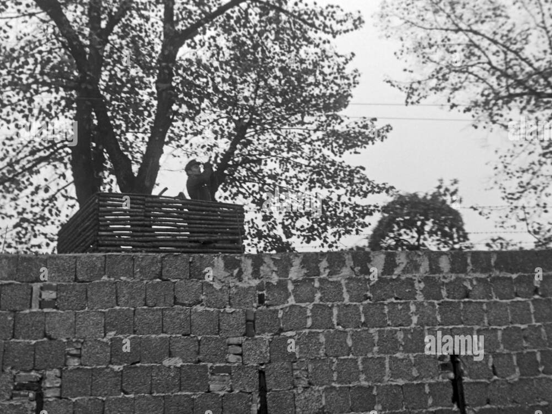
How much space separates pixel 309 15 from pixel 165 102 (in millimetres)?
2715

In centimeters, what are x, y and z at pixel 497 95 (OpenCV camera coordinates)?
(348, -174, 1215)

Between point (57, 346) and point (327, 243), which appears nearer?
point (57, 346)

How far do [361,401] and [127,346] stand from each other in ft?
7.27

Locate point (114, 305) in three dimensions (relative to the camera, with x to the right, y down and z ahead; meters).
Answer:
(-1.45, 0.89, 6.96)

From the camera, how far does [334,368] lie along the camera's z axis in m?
7.23

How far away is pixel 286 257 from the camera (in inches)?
292

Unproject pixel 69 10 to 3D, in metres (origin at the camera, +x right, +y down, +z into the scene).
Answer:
(-3.02, -2.87, 11.52)

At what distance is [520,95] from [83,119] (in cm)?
669

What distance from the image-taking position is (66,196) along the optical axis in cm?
1133

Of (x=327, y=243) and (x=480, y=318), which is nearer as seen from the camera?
(x=480, y=318)

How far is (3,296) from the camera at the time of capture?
6.78 m

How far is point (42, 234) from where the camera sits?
11009mm

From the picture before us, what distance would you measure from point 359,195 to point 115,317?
216 inches

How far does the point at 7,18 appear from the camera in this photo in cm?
1131

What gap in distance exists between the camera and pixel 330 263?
24.7 feet

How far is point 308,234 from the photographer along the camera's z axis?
37.4 feet

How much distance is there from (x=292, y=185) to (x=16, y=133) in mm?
4107

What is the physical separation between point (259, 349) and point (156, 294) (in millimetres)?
1069

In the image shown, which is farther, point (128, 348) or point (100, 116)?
point (100, 116)

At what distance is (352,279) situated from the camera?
752 centimetres
